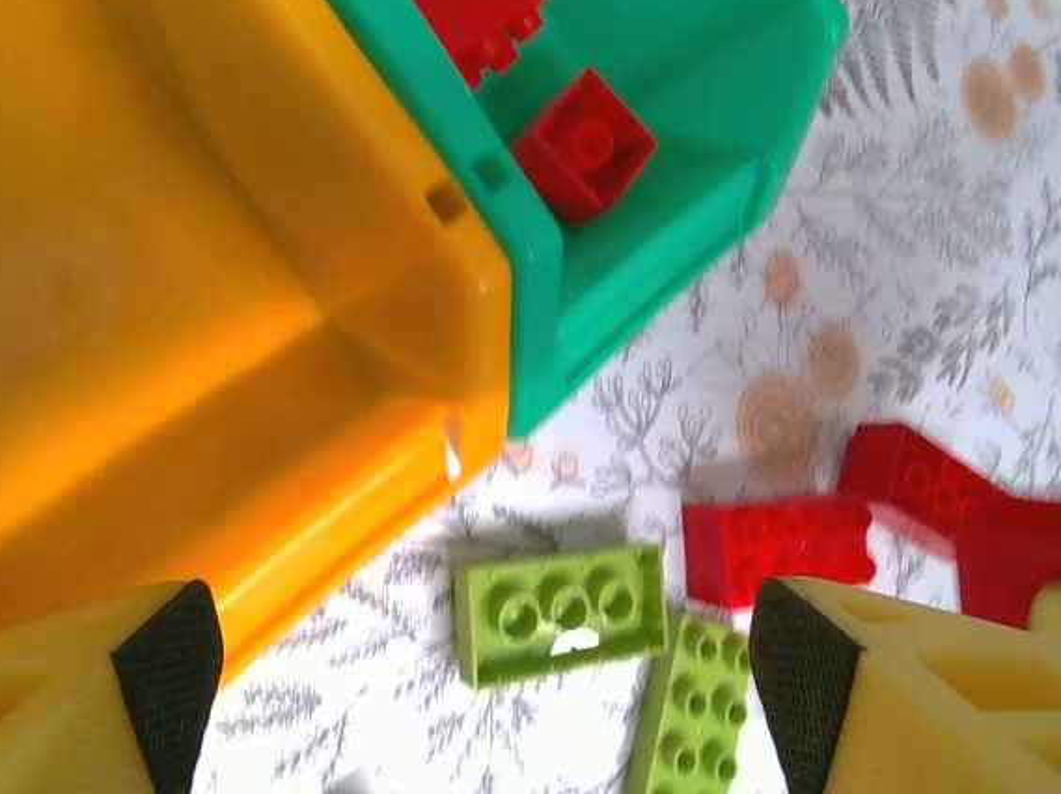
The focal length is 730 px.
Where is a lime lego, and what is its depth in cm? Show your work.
Location: (562, 608)
Endpoints: (553, 555), (568, 669)
Span in the image = √((568 − 553)² + (669 − 555)²) = 115 px
Physical span ≈ 3.2 cm
Depth = focal length × physical span / span in the image = 730 × 3.2 / 115 = 20.3 cm
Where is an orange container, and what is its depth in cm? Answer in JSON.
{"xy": [150, 273], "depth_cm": 17.7}
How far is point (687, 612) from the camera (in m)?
0.235
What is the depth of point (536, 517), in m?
0.216
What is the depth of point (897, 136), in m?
0.310
